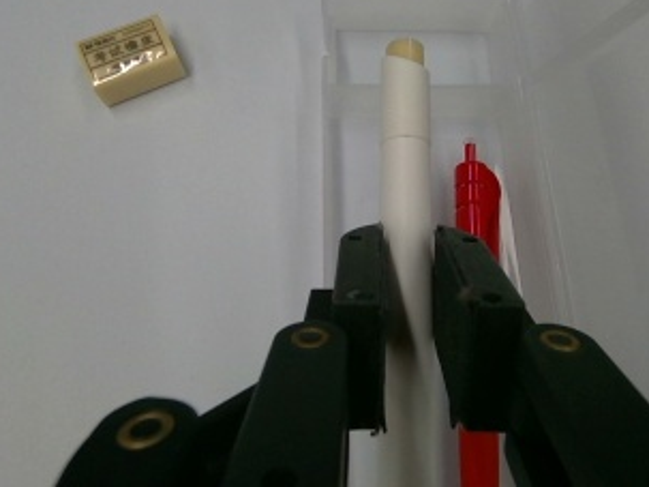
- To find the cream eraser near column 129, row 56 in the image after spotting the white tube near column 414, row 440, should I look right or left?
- left
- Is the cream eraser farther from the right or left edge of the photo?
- right
